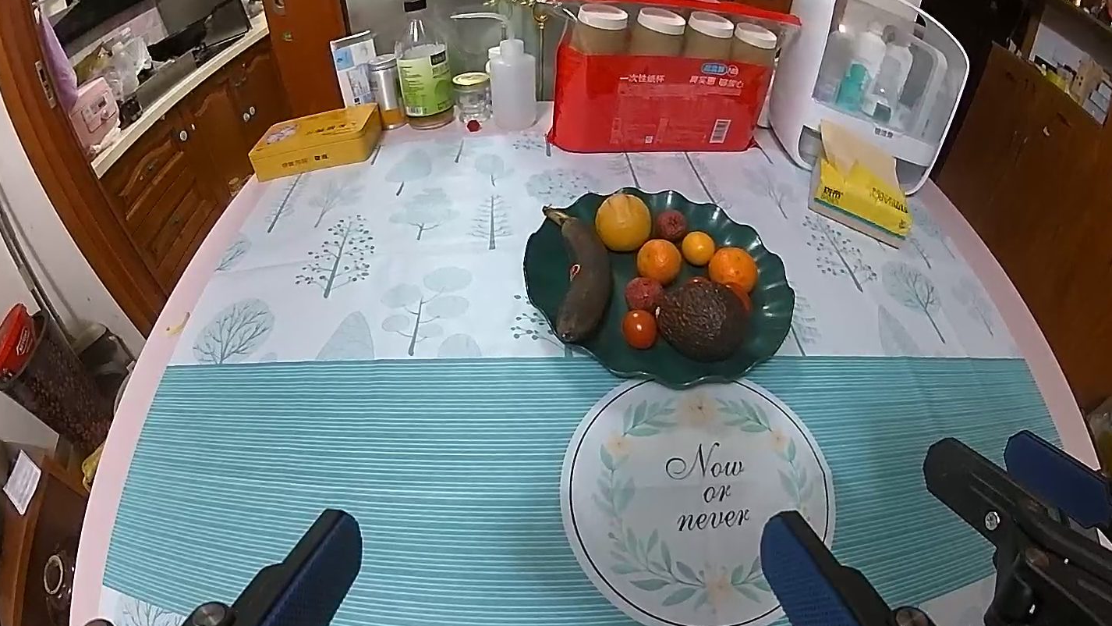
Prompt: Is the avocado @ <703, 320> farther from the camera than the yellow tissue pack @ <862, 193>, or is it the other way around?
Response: The yellow tissue pack is further away.

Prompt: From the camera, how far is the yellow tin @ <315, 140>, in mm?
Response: It's roughly 529 mm from the lens.

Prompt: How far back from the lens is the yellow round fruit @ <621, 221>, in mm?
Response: About 411 mm.

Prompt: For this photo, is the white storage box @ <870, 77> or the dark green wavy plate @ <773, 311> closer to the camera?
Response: The dark green wavy plate, I think.

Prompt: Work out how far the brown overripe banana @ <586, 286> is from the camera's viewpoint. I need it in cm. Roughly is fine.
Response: Looks like 37 cm.

